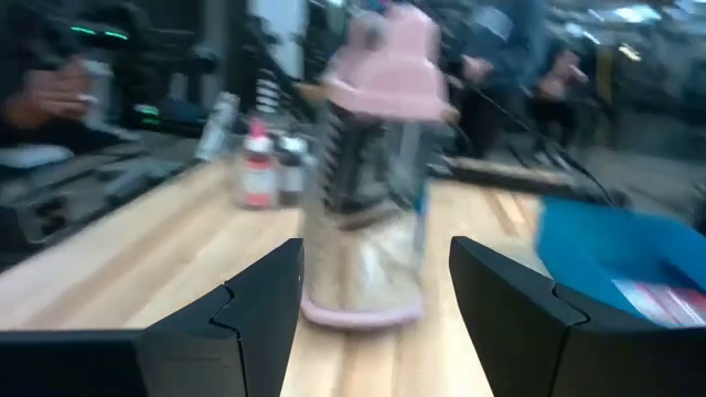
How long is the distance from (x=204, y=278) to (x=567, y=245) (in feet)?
1.309

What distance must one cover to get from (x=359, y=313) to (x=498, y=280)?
240mm

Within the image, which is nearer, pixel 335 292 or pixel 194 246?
pixel 335 292

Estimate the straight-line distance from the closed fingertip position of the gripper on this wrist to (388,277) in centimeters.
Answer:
20.1

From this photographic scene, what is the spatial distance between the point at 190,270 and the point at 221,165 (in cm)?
31.7

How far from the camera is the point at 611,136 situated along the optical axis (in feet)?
14.592

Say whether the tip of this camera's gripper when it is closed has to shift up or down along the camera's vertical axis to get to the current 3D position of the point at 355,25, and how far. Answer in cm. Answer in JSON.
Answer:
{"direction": "up", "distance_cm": 14.8}

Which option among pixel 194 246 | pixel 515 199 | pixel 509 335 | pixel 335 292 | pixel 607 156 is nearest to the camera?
pixel 509 335

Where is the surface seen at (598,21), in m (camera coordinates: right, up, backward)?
(2.799, 1.974, -4.016)

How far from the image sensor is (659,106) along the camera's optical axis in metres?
4.287

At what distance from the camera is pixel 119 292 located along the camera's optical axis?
32.3cm

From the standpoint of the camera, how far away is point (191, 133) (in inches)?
30.87

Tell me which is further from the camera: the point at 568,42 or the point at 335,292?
the point at 568,42

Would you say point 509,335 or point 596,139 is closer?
point 509,335

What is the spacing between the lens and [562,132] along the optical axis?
439.9 centimetres

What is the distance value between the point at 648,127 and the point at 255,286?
5726 mm

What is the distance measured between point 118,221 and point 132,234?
1.51 inches

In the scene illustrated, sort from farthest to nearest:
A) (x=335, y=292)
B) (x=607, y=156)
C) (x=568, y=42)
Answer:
(x=607, y=156), (x=568, y=42), (x=335, y=292)

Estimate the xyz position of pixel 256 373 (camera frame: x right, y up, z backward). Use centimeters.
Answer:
(-1.8, -3.4, -6.8)

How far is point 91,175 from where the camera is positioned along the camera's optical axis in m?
2.367

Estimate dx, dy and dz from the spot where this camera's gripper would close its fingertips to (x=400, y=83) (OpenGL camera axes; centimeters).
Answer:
(2.4, 9.7, -14.2)

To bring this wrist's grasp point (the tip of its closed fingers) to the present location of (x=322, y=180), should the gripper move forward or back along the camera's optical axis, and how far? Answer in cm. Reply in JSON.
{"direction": "forward", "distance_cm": 16.7}

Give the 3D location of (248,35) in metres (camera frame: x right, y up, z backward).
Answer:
(-0.193, 0.300, -0.670)

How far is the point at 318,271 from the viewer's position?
30.0cm

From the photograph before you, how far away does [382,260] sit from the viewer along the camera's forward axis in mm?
296

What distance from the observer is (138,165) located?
2.394m

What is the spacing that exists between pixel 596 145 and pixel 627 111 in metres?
0.510
